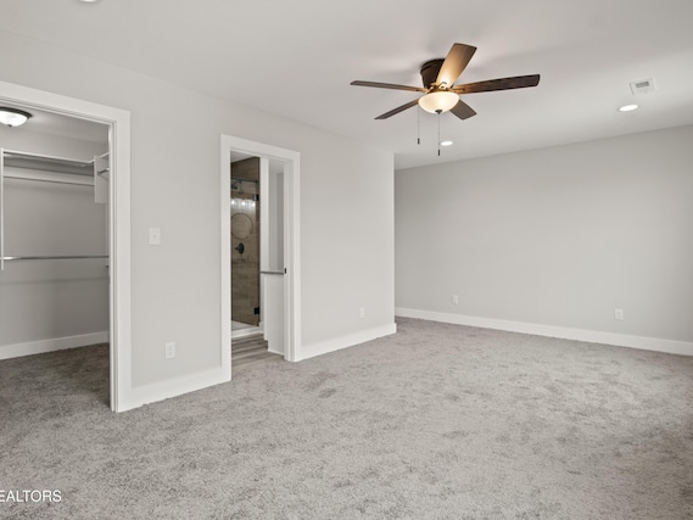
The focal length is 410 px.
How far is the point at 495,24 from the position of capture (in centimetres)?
236

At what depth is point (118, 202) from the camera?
9.30 feet

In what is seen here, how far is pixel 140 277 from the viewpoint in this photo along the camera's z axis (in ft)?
9.72

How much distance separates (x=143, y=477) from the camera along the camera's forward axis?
6.57 ft

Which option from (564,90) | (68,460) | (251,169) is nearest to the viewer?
(68,460)

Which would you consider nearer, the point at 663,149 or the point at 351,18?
the point at 351,18

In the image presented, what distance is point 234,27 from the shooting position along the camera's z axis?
237 centimetres

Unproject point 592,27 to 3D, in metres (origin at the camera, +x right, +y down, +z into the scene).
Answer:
(1.45, -1.37, 2.41)

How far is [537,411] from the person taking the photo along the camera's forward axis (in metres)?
2.87

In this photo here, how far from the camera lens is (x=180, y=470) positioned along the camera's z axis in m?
2.07

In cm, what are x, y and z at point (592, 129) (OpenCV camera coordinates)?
(270, -143, 449)

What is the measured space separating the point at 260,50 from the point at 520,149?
13.0 feet

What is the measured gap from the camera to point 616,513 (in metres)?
1.76

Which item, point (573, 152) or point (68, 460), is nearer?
point (68, 460)

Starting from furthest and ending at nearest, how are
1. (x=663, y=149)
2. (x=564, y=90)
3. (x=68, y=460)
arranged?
(x=663, y=149) > (x=564, y=90) > (x=68, y=460)

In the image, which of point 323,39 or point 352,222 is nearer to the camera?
point 323,39

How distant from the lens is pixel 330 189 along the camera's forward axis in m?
4.55

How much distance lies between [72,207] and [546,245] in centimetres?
588

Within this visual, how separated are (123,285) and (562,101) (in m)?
3.92

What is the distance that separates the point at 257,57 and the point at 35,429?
9.16 feet

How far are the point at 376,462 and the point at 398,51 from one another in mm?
2505

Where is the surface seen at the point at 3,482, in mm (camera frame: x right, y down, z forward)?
(-1670, 1084, 1949)

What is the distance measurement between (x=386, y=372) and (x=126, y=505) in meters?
2.39
